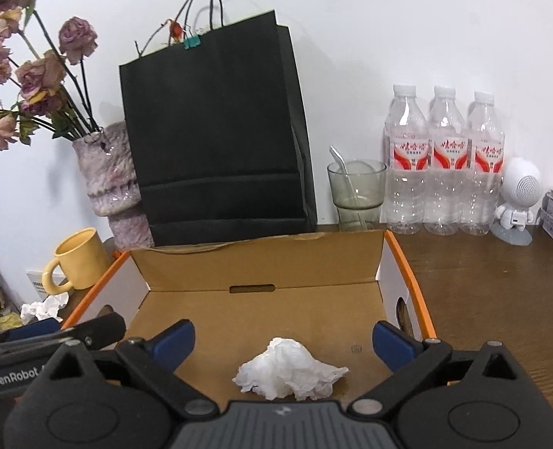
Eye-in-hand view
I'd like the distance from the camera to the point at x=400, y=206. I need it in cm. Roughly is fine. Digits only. 40
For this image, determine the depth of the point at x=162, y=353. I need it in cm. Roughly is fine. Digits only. 10
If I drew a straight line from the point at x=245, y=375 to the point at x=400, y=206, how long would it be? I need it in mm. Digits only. 321
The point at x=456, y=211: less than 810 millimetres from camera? Yes
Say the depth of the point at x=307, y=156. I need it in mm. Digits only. 411
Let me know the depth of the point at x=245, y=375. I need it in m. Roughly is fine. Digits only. 0.21
